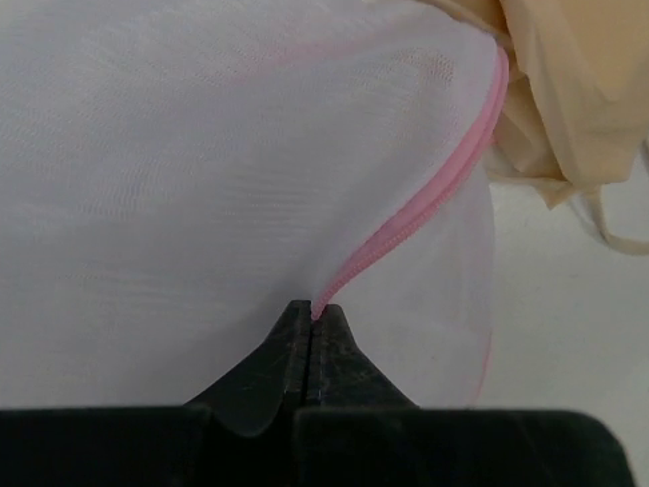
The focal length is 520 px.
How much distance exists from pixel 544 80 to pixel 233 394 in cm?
14.8

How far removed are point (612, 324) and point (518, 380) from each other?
60 millimetres

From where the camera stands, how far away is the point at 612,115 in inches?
7.49

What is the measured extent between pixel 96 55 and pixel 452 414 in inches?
6.27

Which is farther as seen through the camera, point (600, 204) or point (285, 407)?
point (600, 204)

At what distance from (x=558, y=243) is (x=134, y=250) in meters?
0.180

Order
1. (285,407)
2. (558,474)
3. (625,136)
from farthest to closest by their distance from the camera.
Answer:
(625,136) > (285,407) > (558,474)

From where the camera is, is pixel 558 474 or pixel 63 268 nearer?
pixel 558 474

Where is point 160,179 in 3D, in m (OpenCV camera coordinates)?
(-0.051, -0.020, 0.165)

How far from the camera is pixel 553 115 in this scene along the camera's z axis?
0.595 feet

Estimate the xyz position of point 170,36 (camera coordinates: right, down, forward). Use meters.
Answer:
(-0.048, -0.064, 0.163)

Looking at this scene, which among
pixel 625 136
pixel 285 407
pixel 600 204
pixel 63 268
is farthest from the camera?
pixel 600 204

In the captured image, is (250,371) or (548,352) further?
(548,352)

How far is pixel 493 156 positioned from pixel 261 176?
0.102 m

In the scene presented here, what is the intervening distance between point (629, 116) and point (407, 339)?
12.0cm

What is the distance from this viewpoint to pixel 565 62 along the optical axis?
6.80 inches

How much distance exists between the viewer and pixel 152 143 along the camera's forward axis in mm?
164

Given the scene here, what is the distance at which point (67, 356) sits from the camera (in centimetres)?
16.6

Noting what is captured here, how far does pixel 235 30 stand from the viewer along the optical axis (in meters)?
0.168

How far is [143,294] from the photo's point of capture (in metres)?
0.169

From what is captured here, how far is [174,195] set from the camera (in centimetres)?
16.7

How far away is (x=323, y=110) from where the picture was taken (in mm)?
169

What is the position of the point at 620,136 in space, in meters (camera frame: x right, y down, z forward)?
(0.114, -0.041, 0.198)
